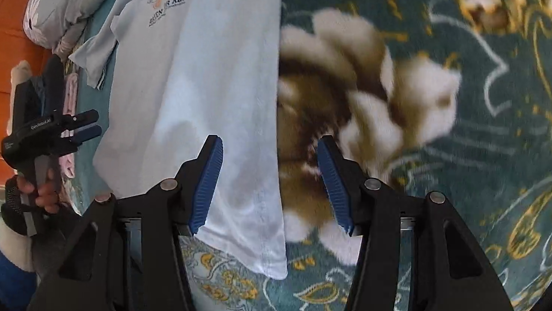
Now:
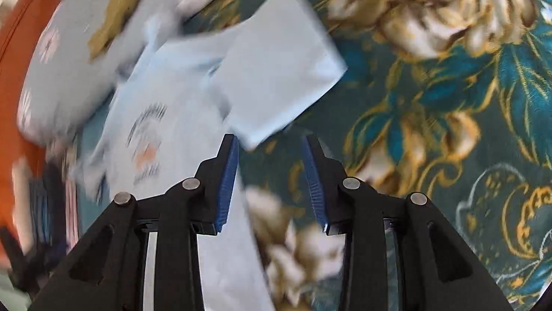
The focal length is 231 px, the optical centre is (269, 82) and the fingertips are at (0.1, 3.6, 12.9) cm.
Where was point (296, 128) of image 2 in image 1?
out of view
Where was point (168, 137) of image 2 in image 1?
out of view
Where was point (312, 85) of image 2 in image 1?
out of view
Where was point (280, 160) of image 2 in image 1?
out of view
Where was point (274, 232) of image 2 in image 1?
[363, 67]
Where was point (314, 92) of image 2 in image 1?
out of view
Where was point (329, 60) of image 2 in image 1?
out of view
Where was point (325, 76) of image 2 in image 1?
out of view
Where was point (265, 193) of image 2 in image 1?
[350, 16]
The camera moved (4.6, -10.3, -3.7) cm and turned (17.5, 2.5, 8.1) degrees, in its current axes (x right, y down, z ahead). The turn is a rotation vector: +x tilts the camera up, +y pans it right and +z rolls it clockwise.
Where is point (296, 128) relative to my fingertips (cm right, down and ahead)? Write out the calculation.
Same point in image 1: out of view, so can't triangulate
Depth ≈ 19.1 cm
Right of the camera = (x - centre x) · depth / focal length = (296 - 269) · 19.1 / 231 = 2.2 cm
Down from the camera = (y - centre y) · depth / focal length = (128 - 82) · 19.1 / 231 = 3.8 cm
Offset = (right, down, depth) - fingertips = (2.2, 3.8, 19.1) - (0.1, 3.6, 12.9) = (2.1, 0.2, 6.2) cm
If I closed now, would that point be between the fingertips? no
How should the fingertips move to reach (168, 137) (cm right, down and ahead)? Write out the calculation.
Same point in image 1: out of view, so can't triangulate
Depth ≈ 27.6 cm
Right of the camera ≈ -13.1 cm
Down from the camera ≈ 7.2 cm
Offset = (right, down, depth) - fingertips = (-13.1, 7.2, 27.6) - (0.1, 3.6, 12.9) = (-13.2, 3.6, 14.7) cm
If I closed now, would that point be between the fingertips? no
